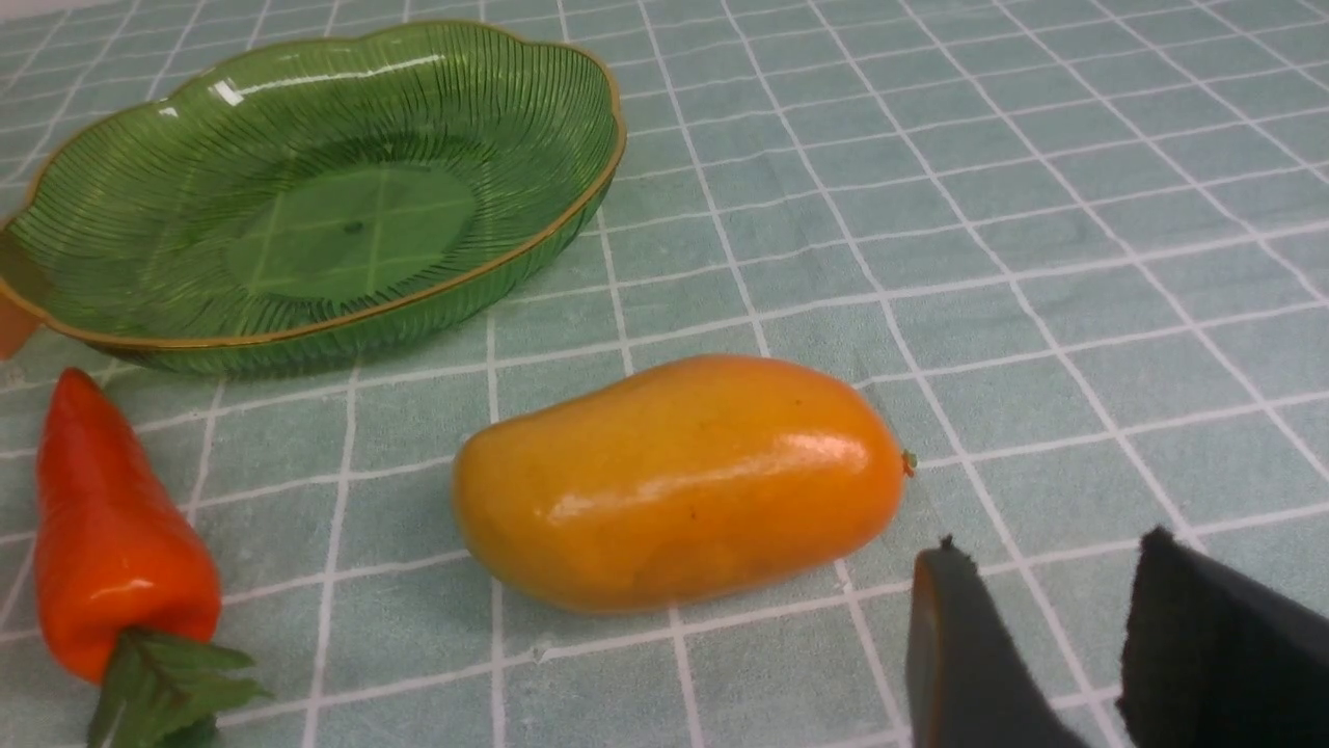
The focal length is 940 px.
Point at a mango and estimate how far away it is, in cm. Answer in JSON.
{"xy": [661, 495], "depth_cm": 22.7}
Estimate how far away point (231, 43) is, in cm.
60.5
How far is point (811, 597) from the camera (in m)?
0.25
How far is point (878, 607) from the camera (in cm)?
24.8
